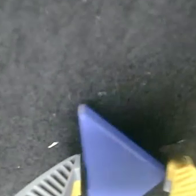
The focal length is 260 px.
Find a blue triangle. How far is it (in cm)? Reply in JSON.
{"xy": [112, 171], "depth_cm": 10.6}
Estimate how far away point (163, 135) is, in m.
0.103
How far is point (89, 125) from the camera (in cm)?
9.6
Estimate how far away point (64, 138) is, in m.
0.102
